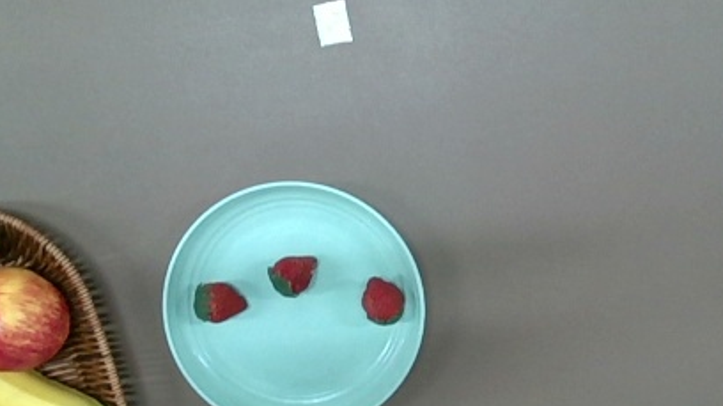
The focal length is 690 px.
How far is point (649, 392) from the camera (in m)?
0.56
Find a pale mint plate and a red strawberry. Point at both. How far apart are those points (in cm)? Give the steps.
Pale mint plate: pixel (300, 364), depth ~ 54.7 cm
Red strawberry: pixel (383, 302), depth ~ 50.6 cm
Gap across the image ~ 8.5 cm
Depth gap = 54.7 - 50.6 = 4.1 cm
Total distance = sqrt(gap across the image**2 + depth gap**2) = sqrt(8.5**2 + 4.1**2) = 9.4 cm
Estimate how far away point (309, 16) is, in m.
0.50
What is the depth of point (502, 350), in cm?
55.3
